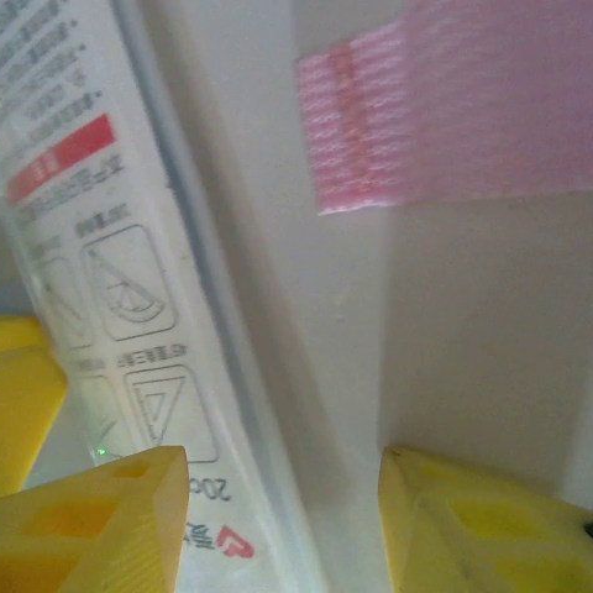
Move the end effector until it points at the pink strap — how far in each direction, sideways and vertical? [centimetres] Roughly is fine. 3 to the right and 7 up
